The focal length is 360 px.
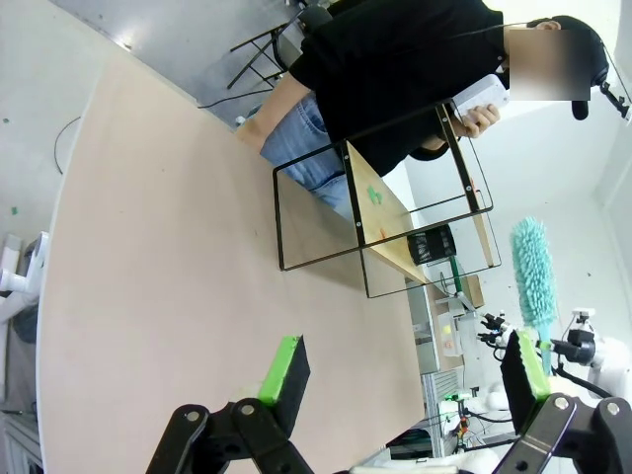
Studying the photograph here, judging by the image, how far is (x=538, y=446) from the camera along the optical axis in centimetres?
6.5

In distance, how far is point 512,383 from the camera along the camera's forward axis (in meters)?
0.10

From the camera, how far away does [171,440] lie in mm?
86

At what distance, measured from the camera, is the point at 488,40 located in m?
0.68

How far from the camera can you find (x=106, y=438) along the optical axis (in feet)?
1.03

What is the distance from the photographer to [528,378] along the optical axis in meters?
0.09

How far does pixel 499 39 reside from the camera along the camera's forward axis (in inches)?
26.63

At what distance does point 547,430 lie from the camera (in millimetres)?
69

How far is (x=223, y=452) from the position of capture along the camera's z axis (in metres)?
0.09
